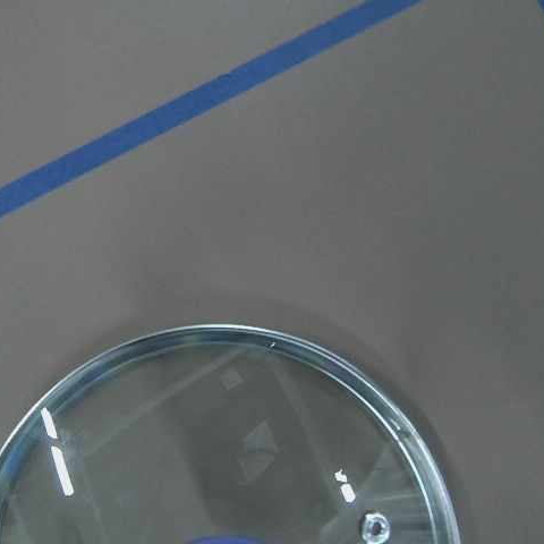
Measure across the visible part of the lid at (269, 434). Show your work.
Physical size ~ 15.3 cm
Endpoints: (11, 434), (417, 434)
Apparent size = 417 - 11 = 406 px
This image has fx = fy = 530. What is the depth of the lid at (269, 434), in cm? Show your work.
Depth = focal length * physical size / apparent size = 530 * 15.3 / 406 = 20.0 cm
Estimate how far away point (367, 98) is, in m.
0.21
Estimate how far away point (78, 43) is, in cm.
20.8
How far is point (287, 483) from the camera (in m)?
0.20
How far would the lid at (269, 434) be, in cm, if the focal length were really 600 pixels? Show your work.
Depth = focal length * physical size / apparent size = 600 * 15.3 / 406 = 22.6 cm
